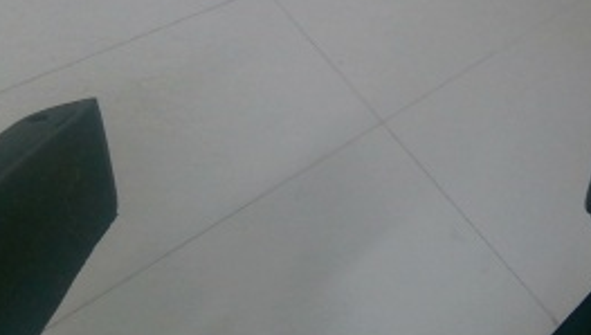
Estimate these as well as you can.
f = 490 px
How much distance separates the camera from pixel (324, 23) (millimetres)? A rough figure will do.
roughly 239 mm

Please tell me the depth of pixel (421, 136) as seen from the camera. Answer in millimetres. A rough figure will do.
roughly 216 mm

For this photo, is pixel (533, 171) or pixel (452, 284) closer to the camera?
pixel (452, 284)

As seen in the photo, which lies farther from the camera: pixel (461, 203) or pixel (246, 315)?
pixel (461, 203)

